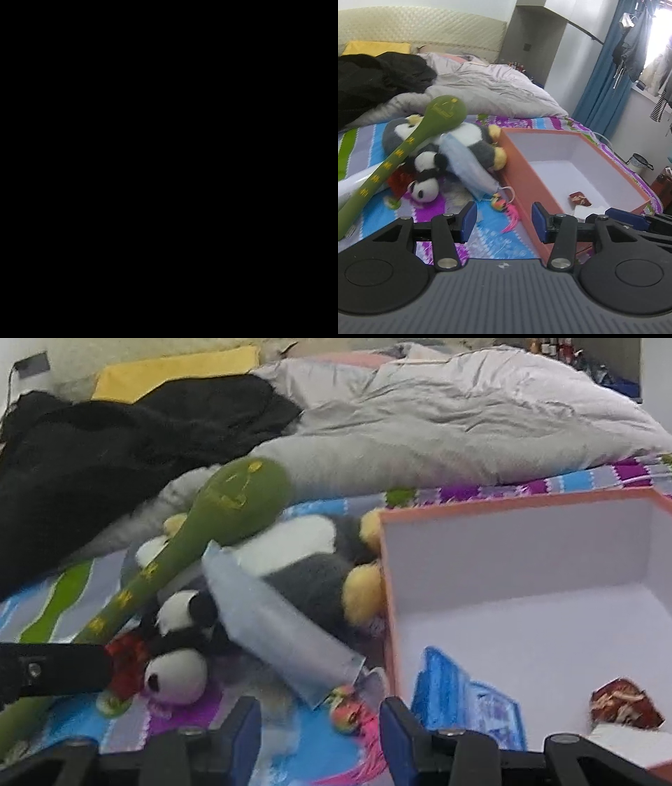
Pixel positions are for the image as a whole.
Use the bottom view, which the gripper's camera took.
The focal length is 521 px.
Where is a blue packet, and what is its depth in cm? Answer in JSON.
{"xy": [464, 698], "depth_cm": 35.4}
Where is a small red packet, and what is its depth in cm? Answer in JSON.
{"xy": [624, 704], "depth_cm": 34.1}
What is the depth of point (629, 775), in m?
0.07
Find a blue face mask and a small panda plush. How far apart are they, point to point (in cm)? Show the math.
Blue face mask: pixel (276, 628), depth ≈ 43.0 cm
Small panda plush: pixel (177, 674), depth ≈ 44.2 cm
Gap across the image ≈ 9.9 cm
Depth gap = 44.2 - 43.0 = 1.2 cm
Straight-line distance = √(gap across the image² + depth gap²) = √(9.9² + 1.2²) = 10.0 cm
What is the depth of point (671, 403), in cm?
160.3
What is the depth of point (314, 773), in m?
0.38
